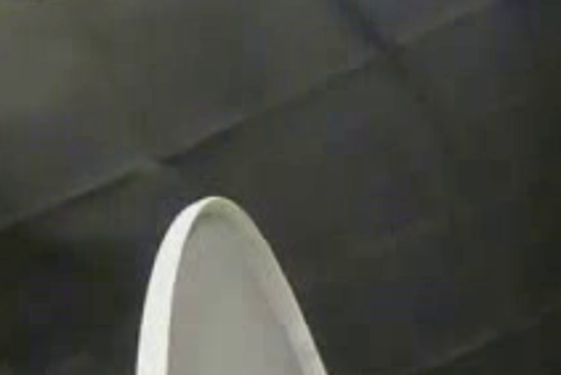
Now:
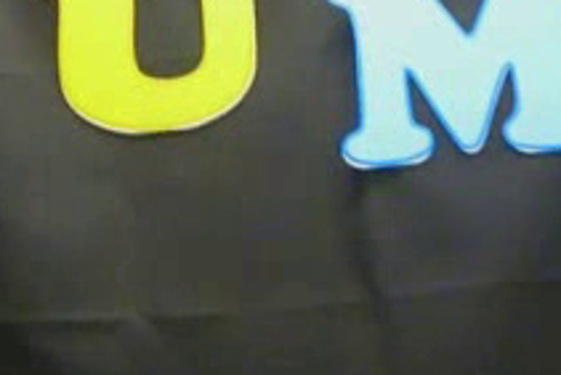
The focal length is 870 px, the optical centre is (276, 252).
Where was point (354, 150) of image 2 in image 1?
out of view
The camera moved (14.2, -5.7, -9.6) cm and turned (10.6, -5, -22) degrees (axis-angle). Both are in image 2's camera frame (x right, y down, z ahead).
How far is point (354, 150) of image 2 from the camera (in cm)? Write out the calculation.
Match in image 1: out of view, so can't triangulate
Depth ≈ 108.7 cm
